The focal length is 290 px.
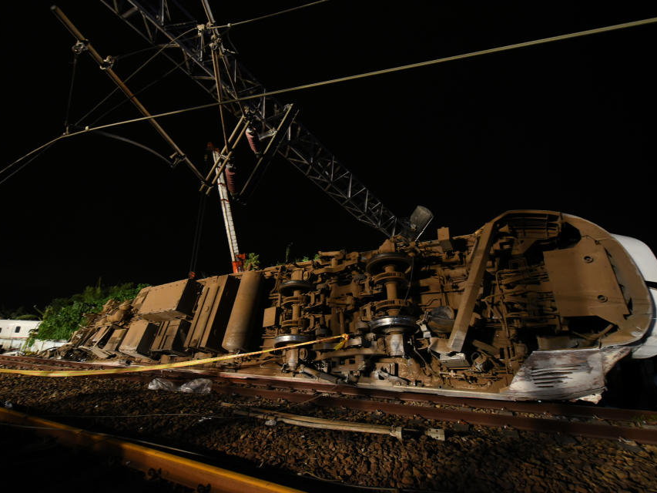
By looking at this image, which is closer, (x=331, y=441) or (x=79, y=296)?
(x=331, y=441)

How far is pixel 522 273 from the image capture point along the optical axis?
196 inches

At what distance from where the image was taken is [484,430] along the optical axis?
130 inches

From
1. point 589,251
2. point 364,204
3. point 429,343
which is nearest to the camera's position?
point 589,251

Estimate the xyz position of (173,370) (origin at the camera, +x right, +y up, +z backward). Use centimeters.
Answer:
(-424, -340, -771)

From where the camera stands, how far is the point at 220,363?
7743mm

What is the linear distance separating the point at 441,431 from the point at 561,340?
9.00 feet

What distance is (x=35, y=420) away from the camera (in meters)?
3.06

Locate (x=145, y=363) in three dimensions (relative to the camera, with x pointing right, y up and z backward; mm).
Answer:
(-6053, -3893, -9287)

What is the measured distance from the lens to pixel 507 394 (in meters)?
4.47

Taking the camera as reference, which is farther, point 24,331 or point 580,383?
point 24,331

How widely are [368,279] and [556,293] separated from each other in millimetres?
3048

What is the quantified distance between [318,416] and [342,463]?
1390mm

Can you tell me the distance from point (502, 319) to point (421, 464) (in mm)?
3250

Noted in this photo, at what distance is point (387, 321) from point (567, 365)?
2390 mm

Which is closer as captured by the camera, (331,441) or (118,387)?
(331,441)

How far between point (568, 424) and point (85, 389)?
7.57 meters

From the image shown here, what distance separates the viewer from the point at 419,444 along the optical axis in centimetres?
276

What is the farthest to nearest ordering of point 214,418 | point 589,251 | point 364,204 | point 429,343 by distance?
point 364,204 → point 429,343 → point 589,251 → point 214,418

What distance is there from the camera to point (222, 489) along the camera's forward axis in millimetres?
1972

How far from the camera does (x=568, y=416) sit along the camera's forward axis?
3.98 m

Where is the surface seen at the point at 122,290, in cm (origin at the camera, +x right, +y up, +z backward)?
(-1800, -389, -2444)

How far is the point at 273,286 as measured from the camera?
8567 millimetres
